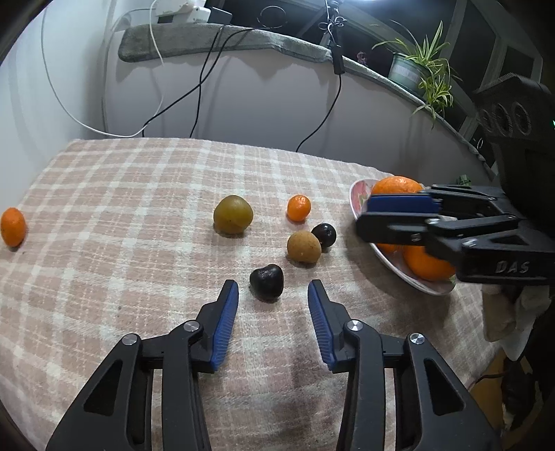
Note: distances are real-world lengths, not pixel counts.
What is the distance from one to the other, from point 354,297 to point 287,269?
0.065 metres

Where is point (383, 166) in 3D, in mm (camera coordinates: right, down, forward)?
(335, -196, 565)

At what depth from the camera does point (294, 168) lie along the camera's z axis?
0.953 feet

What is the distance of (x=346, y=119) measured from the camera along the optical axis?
1.460ft

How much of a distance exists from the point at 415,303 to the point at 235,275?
182 mm

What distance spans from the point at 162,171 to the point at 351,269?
0.750 feet

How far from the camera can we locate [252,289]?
15.4 centimetres

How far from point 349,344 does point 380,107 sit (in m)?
0.548

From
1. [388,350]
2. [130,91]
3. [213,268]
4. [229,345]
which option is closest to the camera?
[388,350]

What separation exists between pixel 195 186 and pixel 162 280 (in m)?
0.112

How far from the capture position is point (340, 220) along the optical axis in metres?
0.239

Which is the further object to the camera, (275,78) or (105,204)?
(275,78)

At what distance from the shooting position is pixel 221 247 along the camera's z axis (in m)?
0.172

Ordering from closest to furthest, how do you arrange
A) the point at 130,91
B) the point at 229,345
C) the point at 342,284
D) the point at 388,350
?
the point at 388,350 → the point at 229,345 → the point at 342,284 → the point at 130,91

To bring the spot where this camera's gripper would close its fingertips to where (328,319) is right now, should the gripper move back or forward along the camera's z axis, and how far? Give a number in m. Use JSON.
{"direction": "back", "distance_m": 0.047}

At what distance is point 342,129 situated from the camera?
18.30 inches

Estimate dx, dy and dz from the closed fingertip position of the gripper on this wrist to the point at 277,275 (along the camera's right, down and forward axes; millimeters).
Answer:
(3, -4, 16)

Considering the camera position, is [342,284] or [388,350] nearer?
[388,350]

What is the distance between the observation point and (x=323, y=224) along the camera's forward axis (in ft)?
0.635

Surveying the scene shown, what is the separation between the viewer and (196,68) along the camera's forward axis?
12.12 inches

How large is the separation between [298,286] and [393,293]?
10.3 centimetres

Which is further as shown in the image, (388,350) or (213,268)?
(213,268)

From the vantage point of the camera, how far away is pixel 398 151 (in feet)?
1.727

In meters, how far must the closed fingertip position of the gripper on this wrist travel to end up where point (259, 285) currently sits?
0.015

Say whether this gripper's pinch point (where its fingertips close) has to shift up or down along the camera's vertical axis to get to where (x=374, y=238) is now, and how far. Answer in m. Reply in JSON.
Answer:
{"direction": "up", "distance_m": 0.030}

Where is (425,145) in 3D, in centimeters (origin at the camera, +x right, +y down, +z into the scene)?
(48.1, -27.1, 51.1)

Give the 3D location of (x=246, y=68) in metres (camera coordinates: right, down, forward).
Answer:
(-0.053, -0.321, 0.329)
